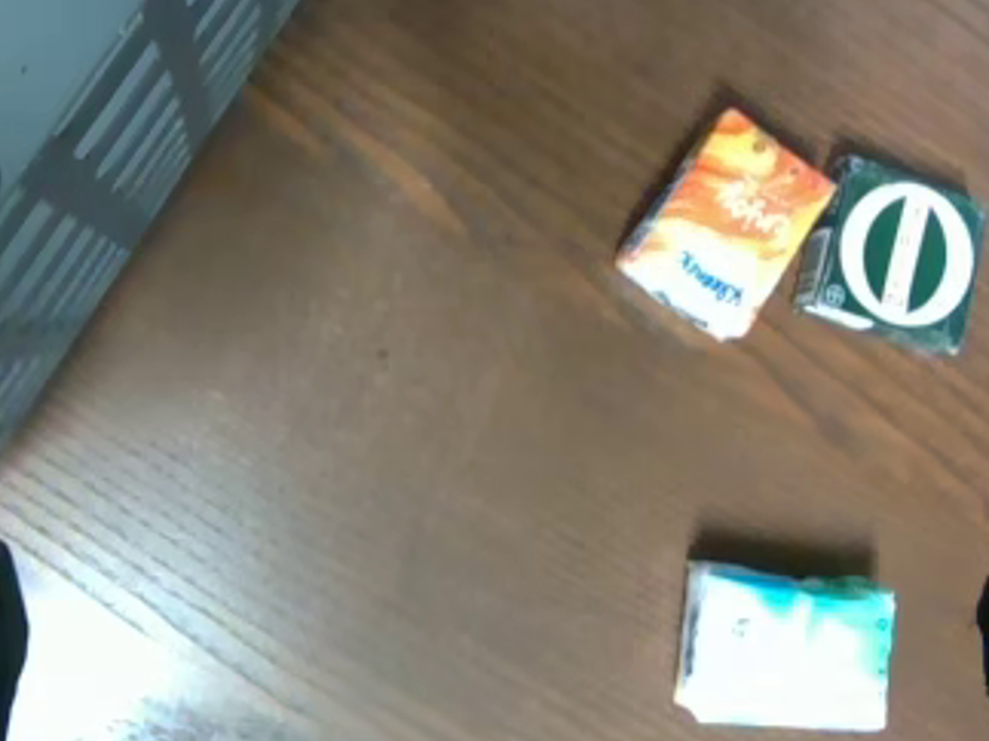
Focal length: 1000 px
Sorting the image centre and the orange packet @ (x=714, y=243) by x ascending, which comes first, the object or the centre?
the centre
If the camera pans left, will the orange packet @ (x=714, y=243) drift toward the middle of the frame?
no
